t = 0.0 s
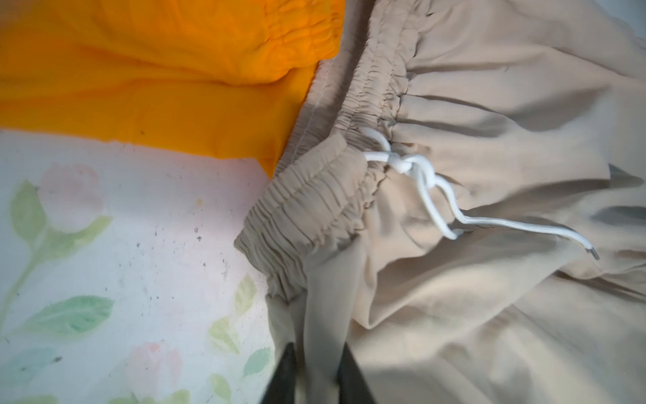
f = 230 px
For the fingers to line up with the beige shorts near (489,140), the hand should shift 140 mm right.
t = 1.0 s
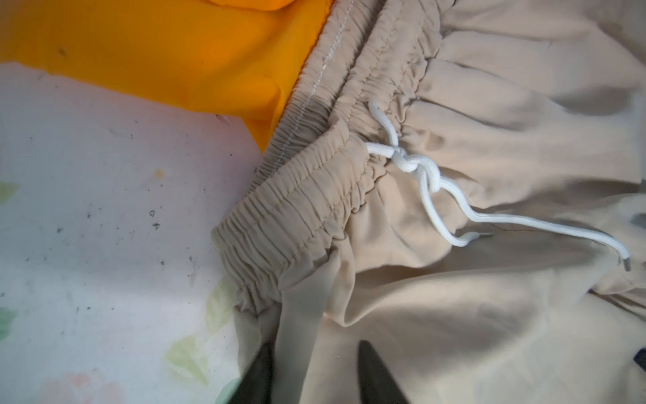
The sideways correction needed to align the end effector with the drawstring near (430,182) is 70 mm right.
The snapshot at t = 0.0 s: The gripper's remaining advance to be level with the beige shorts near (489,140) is 123 mm.
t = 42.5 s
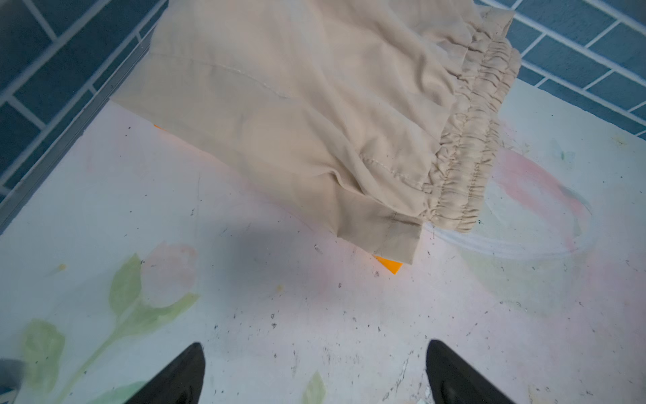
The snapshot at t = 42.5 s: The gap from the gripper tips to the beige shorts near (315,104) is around 157 mm.
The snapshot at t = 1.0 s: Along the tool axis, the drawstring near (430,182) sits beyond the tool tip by 67 mm.
